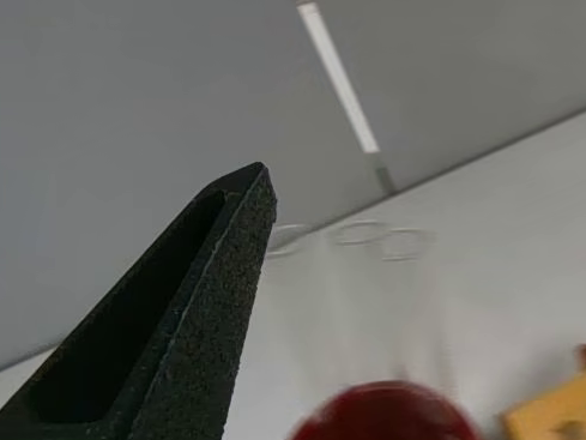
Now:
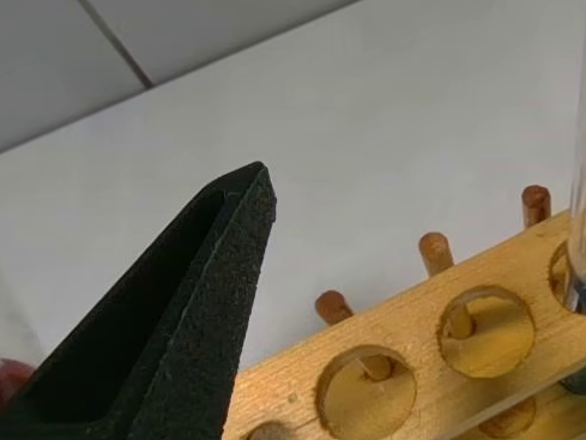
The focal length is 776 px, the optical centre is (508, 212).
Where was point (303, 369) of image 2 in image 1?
out of view
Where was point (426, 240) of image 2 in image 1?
out of view
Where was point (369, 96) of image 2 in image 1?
[558, 204]
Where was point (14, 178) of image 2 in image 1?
[303, 261]
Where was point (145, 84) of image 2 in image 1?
[390, 192]
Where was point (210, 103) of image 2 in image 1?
[440, 208]
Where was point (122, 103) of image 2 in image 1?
[376, 206]
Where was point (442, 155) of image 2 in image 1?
out of view
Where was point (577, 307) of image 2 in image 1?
out of view
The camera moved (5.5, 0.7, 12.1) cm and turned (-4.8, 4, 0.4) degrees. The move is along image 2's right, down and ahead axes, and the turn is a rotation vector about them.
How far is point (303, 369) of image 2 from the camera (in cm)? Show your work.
In image 1: out of view, so can't triangulate
Depth ≈ 17.3 cm
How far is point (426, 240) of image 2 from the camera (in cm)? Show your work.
In image 1: out of view, so can't triangulate
Depth ≈ 20.1 cm
